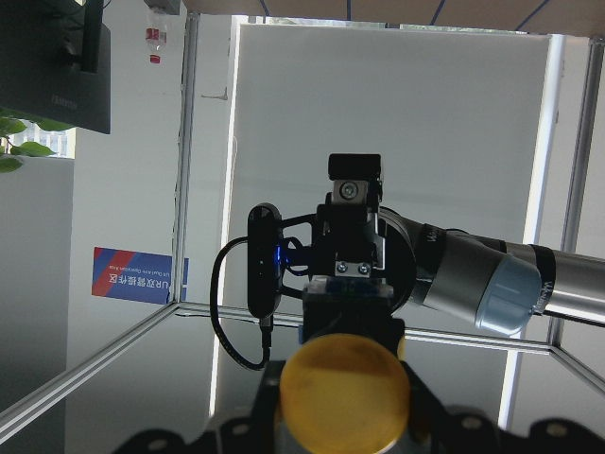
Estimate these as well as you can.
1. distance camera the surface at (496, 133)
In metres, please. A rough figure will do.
2.4
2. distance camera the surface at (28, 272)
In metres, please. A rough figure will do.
2.7
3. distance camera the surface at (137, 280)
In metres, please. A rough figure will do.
2.6
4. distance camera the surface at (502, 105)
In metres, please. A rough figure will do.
2.4
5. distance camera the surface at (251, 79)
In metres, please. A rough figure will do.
2.5
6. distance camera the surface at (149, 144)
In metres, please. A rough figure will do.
2.5
